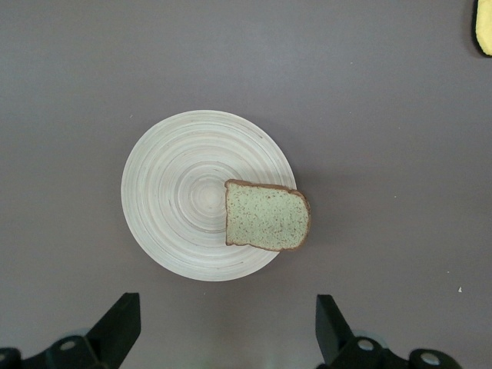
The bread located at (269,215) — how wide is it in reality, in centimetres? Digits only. 14.0
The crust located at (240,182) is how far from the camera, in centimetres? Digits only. 49.7
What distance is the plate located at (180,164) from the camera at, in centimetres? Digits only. 50.9
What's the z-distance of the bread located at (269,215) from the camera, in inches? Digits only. 19.0
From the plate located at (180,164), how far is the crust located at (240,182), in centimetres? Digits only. 10.8
